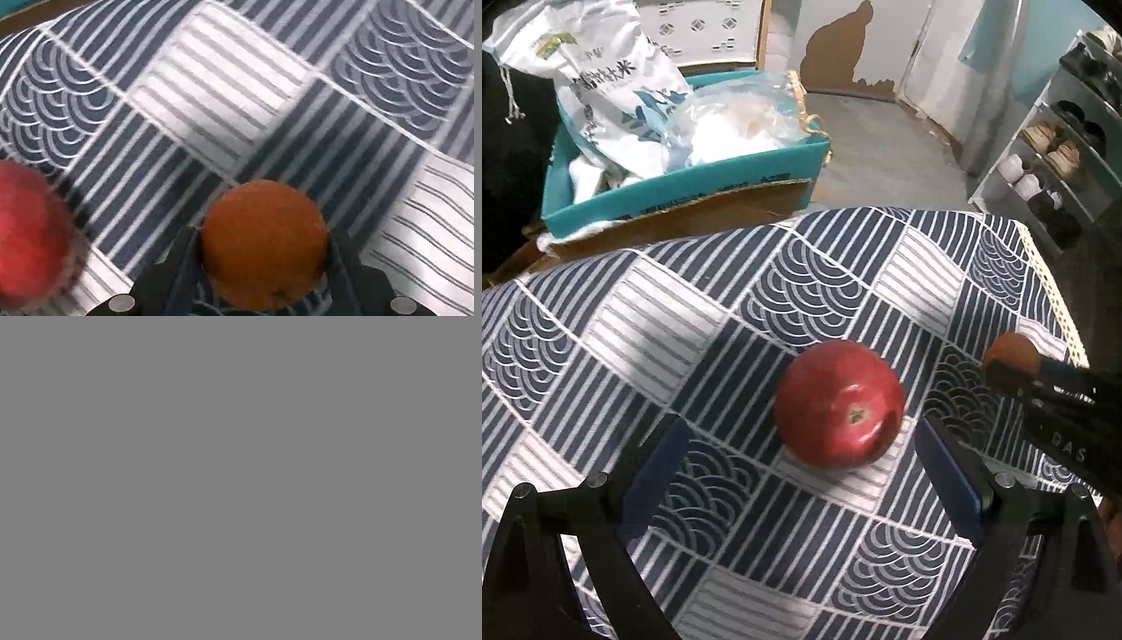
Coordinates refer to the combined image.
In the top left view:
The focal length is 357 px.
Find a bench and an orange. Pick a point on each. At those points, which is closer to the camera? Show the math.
Bench: at (278, 76), depth ≈ 18.6 cm
Orange: at (264, 243), depth ≈ 10.4 cm
Compare the depths: 10.4 < 18.6
Answer: orange
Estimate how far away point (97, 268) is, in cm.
16.2
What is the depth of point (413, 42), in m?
0.185
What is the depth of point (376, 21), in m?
0.187
